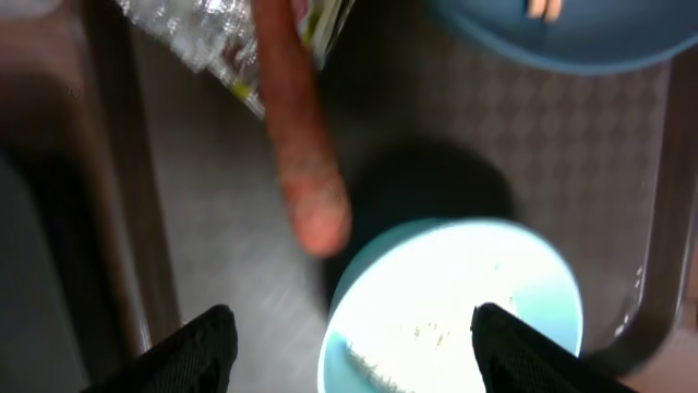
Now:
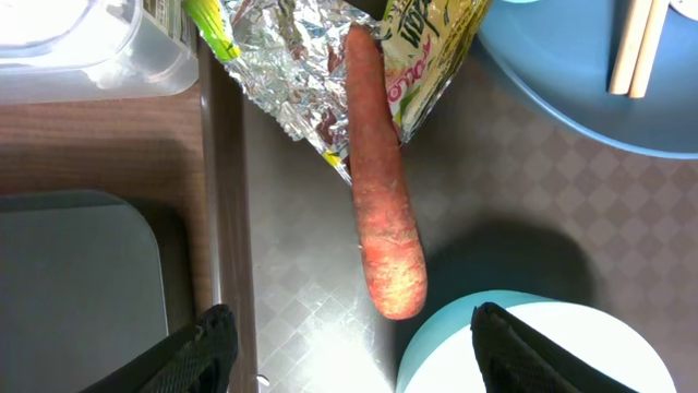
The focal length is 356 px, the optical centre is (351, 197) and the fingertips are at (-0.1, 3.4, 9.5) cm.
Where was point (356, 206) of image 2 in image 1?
[270, 141]
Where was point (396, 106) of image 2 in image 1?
[304, 24]
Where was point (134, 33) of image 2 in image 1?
out of view
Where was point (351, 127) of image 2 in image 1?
[259, 51]
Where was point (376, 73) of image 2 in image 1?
out of view
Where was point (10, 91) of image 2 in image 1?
out of view
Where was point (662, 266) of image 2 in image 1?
[573, 189]
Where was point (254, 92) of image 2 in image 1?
[139, 14]
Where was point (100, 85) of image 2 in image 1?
out of view
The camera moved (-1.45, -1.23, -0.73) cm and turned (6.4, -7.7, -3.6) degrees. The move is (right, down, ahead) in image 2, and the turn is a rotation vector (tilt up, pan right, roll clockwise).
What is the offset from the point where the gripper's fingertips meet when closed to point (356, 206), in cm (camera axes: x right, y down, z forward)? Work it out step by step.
In image 1: (270, 141)
Lens distortion: small
Without the rotation = (270, 141) rotated by (-6.4, 7.7, 3.6) degrees = (322, 179)
Disparity in x = 322 - 356 = -34 px
Pixels from centre = 322 - 351 = -29 px
Depth = (focal length * move right - pixels from centre * move ahead) / disparity = (356 * (-1.45) - (-29) * (-0.73)) / (-34) = (-516.2 - 21.17) / (-34) = -537.37 / (-34) = 15.8 cm
Right of the camera = (x - centre x) * depth / focal length = (356 - 351) * 15.8 / 356 = 0.2 cm
Down from the camera = (y - centre y) * depth / focal length = (206 - 197) * 15.8 / 356 = 0.4 cm
Offset = (right, down, depth) - fingertips = (0.2, 0.4, 15.8) - (-0.1, 3.4, 9.5) = (0.3, -3.0, 6.3) cm
Between the fingers? no
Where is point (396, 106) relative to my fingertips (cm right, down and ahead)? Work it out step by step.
In image 1: (304, 24)
Lens distortion: small
Without the rotation = (304, 24) rotated by (-6.4, 7.7, 3.6) degrees = (362, 71)
Disparity in y = 71 - 106 = -35 px
Pixels from centre = 71 - 197 = -126 px
Depth = (focal length * move down - pixels from centre * move ahead) / disparity = (356 * (-1.23) - (-126) * (-0.73)) / (-35) = (-437.88 - 91.98) / (-35) = -529.86 / (-35) = 15.1 cm
Right of the camera = (x - centre x) * depth / focal length = (396 - 351) * 15.1 / 356 = 1.9 cm
Down from the camera = (y - centre y) * depth / focal length = (106 - 197) * 15.1 / 356 = -3.9 cm
Offset = (right, down, depth) - fingertips = (1.9, -3.9, 15.1) - (-0.1, 3.4, 9.5) = (2.0, -7.3, 5.6) cm
Between the fingers? no
